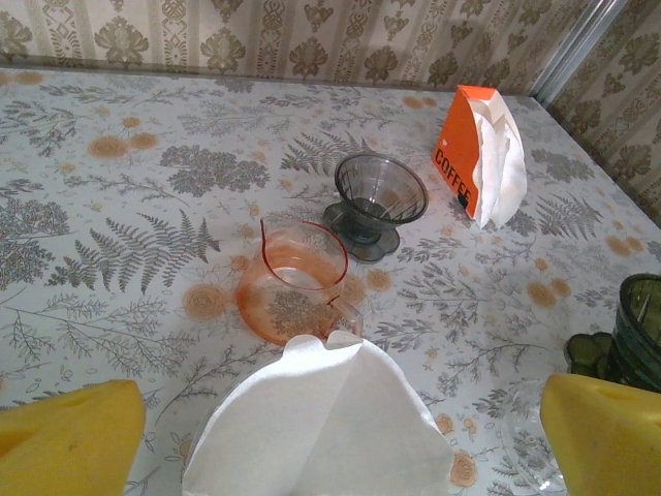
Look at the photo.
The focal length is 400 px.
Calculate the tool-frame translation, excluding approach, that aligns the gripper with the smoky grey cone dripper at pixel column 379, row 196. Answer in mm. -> To center the smoky grey cone dripper at pixel column 379, row 196 on the tool axis, the gripper moves 49 mm right and 78 mm down.
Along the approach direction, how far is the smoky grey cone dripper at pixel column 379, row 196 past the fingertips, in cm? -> The smoky grey cone dripper at pixel column 379, row 196 is 37.6 cm ahead.
